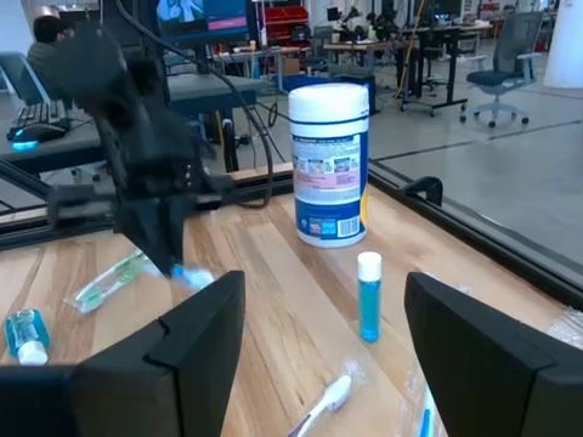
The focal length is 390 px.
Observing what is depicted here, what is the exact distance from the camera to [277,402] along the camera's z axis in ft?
1.12

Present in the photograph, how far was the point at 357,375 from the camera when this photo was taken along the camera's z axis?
14.29 inches

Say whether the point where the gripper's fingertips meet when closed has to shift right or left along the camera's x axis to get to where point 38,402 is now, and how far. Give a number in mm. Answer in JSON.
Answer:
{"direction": "left", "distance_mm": 32}

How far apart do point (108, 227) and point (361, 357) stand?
1.620 feet

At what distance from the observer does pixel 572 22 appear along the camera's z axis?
16.411 ft

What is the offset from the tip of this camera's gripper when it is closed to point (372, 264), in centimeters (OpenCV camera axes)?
(6.6, 2.4, 26.0)

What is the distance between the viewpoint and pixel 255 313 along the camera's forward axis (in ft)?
1.48

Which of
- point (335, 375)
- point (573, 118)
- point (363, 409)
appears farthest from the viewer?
point (573, 118)

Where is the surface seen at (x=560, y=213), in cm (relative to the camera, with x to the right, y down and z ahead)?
(169.9, -3.4, 249.3)

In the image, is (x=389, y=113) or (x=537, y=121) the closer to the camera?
(x=537, y=121)

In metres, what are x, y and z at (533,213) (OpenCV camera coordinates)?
(1.543, -0.034, 2.516)

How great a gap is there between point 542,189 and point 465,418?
3.27 meters

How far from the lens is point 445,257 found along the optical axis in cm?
53.0

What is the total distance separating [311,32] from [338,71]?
1.973 ft

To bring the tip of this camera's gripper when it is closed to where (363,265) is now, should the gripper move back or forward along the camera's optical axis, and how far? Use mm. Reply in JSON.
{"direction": "forward", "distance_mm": 263}

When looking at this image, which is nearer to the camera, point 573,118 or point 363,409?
point 363,409

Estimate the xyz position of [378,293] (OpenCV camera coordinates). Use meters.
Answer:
(0.084, 0.072, 0.382)

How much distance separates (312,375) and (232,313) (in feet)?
1.00

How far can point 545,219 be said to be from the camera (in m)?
2.44

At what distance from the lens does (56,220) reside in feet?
1.12

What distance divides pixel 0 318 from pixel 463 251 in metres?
0.60

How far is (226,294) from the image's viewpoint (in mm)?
89

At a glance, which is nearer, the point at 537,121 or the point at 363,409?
the point at 363,409

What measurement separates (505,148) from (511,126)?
0.84 m

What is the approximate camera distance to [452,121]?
4590mm

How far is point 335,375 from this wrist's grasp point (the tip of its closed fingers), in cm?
28.6

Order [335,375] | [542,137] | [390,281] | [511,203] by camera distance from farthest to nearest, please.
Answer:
1. [542,137]
2. [511,203]
3. [390,281]
4. [335,375]
